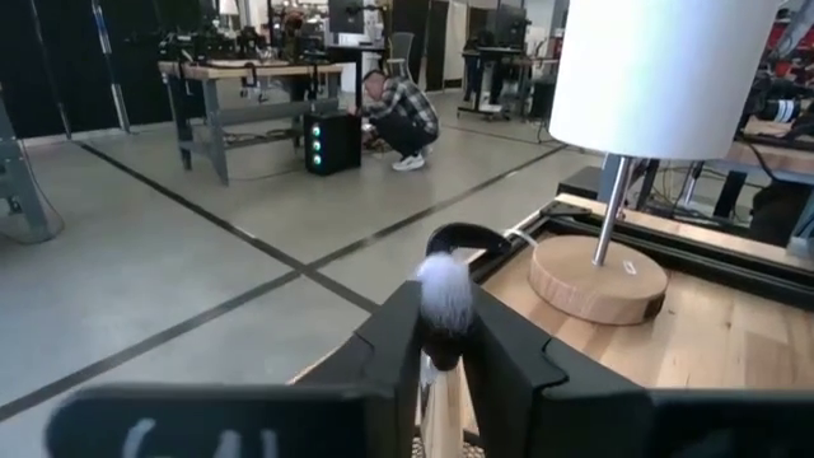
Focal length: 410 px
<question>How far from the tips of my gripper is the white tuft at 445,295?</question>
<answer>approx 12 mm</answer>
